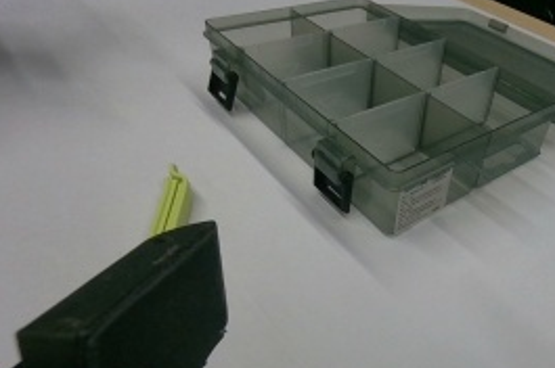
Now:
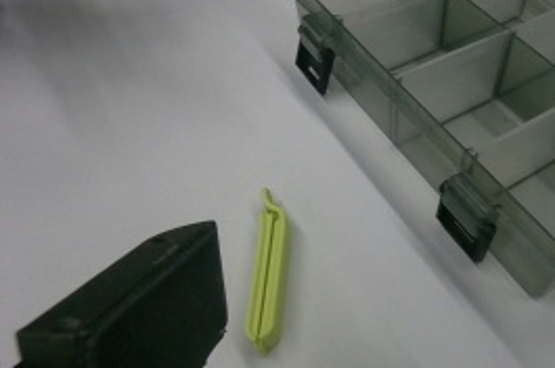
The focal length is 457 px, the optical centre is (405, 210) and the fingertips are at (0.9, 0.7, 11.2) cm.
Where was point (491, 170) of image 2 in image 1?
[347, 132]
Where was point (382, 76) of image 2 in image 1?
[272, 83]
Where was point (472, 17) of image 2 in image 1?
[348, 54]
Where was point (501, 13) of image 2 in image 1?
[371, 53]
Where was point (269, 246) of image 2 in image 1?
[171, 202]
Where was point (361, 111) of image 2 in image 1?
[262, 124]
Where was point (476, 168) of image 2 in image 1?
[338, 134]
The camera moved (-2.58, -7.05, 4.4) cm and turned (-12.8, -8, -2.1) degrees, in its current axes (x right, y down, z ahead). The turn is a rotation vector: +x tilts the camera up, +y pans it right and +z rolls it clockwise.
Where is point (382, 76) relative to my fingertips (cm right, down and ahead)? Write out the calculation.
Same point in image 1: (272, 83)
Lens distortion: small
Without the rotation = (272, 83) rotated by (12.8, 8, 2.1) degrees = (337, -34)
Parallax in y = -34 - 76 = -110 px
Pixels from centre = -34 - 210 = -244 px
Depth = (focal length × move down - pixels from centre × move ahead) / parallax = (457 × (-7.05) - (-244) × 4.4) / (-110) = (-3221.85 - (-1073.6)) / (-110) = -2148.25 / (-110) = 19.5 cm
Right of the camera = (x - centre x) × depth / focal length = (382 - 405) × 19.5 / 457 = -1.0 cm
Down from the camera = (y - centre y) × depth / focal length = (76 - 210) × 19.5 / 457 = -5.7 cm
Offset = (right, down, depth) - fingertips = (-1.0, -5.7, 19.5) - (0.9, 0.7, 11.2) = (-1.9, -6.4, 8.3) cm
Between the fingers? no
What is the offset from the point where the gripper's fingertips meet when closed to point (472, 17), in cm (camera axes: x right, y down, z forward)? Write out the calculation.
Same point in image 1: (348, 54)
Lens distortion: small
Without the rotation = (348, 54) rotated by (12.8, 8, 2.1) degrees = (418, -71)
Parallax in y = -71 - 17 = -88 px
Pixels from centre = -71 - 210 = -281 px
Depth = (focal length × move down - pixels from centre × move ahead) / parallax = (457 × (-7.05) - (-281) × 4.4) / (-88) = (-3221.85 - (-1236.4)) / (-88) = -1985.45 / (-88) = 22.6 cm
Right of the camera = (x - centre x) × depth / focal length = (472 - 405) × 22.6 / 457 = 3.3 cm
Down from the camera = (y - centre y) × depth / focal length = (17 - 210) × 22.6 / 457 = -9.5 cm
Offset = (right, down, depth) - fingertips = (3.3, -9.5, 22.6) - (0.9, 0.7, 11.2) = (2.4, -10.2, 11.4) cm
Between the fingers? no
